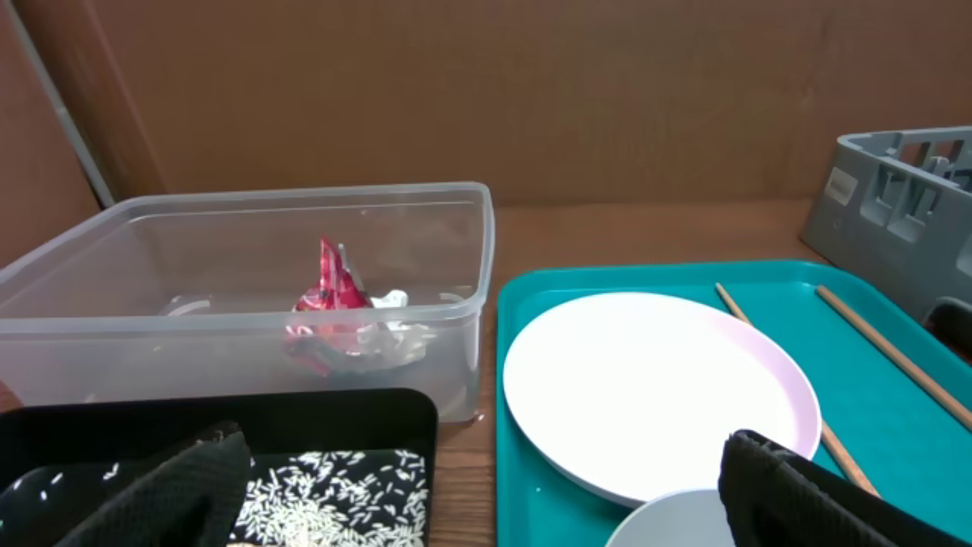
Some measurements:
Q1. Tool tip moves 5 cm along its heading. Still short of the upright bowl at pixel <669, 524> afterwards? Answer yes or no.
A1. yes

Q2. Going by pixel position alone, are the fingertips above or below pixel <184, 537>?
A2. above

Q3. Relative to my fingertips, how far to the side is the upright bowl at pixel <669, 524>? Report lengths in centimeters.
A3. right by 7.9

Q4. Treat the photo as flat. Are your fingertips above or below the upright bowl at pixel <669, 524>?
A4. above

